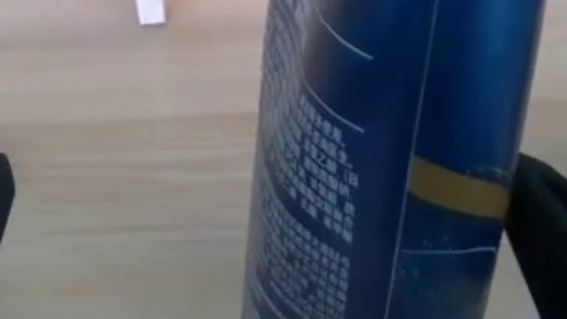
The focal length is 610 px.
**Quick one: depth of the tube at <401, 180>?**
around 9.2 centimeters

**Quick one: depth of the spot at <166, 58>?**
around 34.5 centimeters

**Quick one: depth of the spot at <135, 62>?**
around 34.5 centimeters

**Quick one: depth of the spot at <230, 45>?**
around 35.4 centimeters

